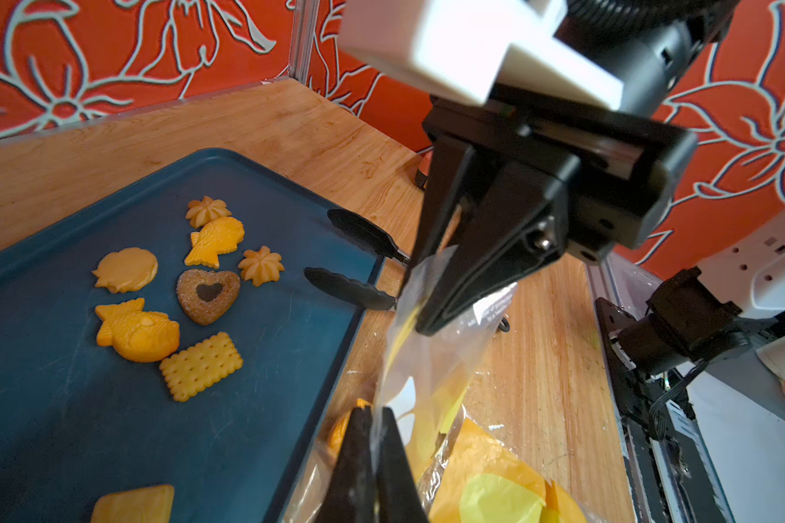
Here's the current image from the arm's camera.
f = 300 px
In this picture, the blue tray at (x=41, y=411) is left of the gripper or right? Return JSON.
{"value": "left"}
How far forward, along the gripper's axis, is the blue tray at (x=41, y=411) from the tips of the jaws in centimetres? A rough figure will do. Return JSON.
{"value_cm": 6}
